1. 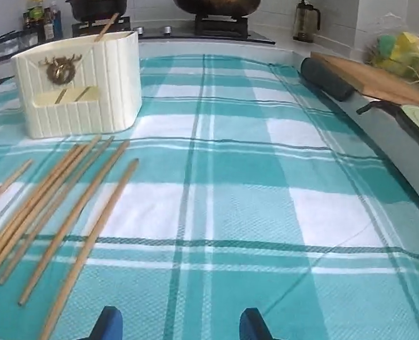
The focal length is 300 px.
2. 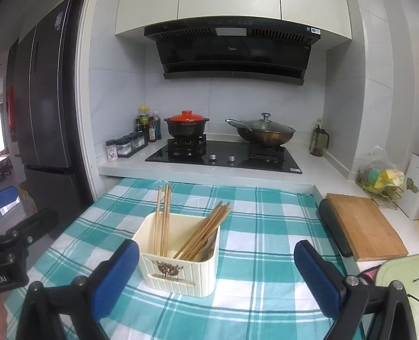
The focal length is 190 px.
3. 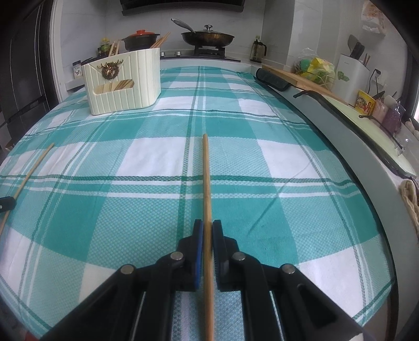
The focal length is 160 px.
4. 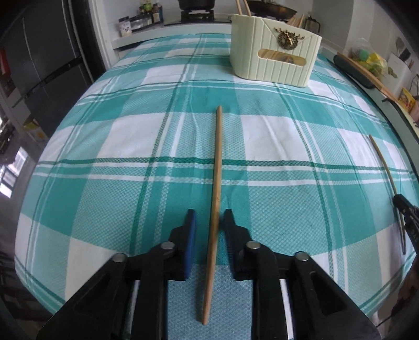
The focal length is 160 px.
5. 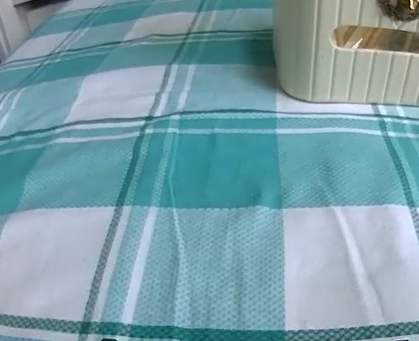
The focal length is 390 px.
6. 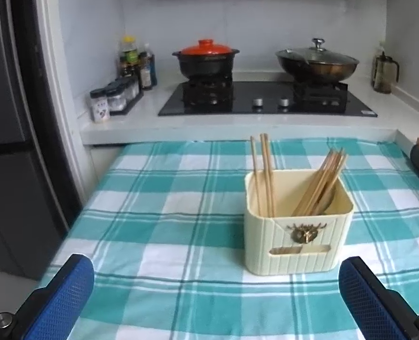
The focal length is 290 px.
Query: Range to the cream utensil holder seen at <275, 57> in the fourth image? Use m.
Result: 0.210 m
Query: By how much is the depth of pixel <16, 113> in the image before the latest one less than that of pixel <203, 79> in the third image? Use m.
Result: 0.140 m
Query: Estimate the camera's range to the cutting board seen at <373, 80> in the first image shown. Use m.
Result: 0.462 m
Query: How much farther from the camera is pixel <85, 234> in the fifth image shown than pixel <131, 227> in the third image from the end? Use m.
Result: 0.091 m
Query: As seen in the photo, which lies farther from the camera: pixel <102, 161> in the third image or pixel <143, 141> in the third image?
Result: pixel <143, 141> in the third image
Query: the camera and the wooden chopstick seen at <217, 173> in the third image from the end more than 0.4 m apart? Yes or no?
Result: no
